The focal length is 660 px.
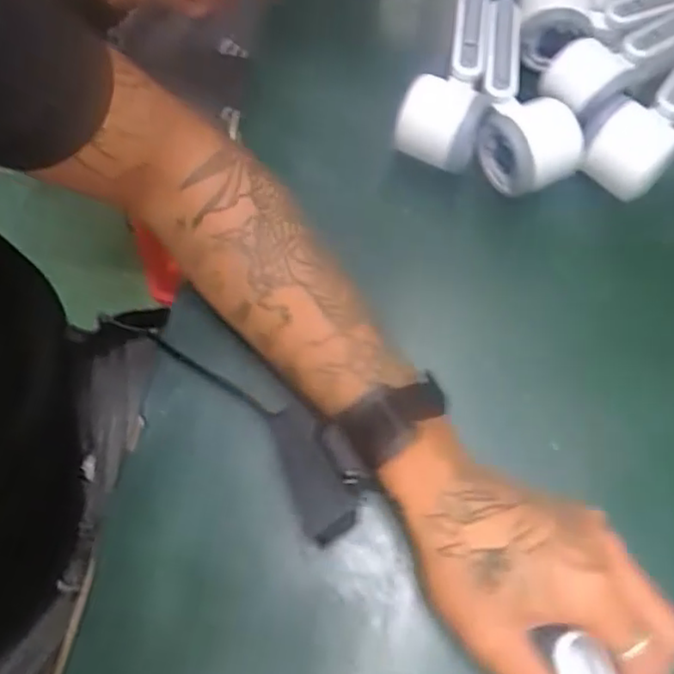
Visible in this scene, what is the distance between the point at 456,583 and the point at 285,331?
0.15 meters

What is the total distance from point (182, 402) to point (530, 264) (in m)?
0.25

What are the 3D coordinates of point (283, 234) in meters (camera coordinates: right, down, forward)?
(-0.030, -0.058, 0.364)

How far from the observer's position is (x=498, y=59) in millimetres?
445

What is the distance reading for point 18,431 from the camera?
1.394 feet

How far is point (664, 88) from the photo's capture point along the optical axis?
43.7 centimetres

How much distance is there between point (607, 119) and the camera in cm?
42.2

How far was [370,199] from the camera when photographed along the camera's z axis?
0.46 m

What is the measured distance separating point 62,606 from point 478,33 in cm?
51.2

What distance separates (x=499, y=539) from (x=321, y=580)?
0.11 meters

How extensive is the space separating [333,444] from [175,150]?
0.18 m

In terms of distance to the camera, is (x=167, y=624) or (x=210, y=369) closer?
(x=167, y=624)

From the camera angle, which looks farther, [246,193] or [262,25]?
[262,25]

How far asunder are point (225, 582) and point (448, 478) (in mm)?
141

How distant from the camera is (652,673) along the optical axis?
1.004 feet

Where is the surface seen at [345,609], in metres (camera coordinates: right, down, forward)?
(0.005, 0.149, 0.375)

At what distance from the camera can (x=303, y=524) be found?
38.7 cm

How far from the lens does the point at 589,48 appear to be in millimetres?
440

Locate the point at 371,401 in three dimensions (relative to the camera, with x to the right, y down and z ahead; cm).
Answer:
(1.8, 3.3, 34.6)

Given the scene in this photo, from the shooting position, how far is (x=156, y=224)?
385 mm

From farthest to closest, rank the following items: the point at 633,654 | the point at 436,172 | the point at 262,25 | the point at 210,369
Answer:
the point at 262,25 → the point at 436,172 → the point at 210,369 → the point at 633,654

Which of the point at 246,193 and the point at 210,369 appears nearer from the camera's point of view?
the point at 246,193

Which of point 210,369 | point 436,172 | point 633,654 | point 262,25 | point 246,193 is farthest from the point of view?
point 262,25
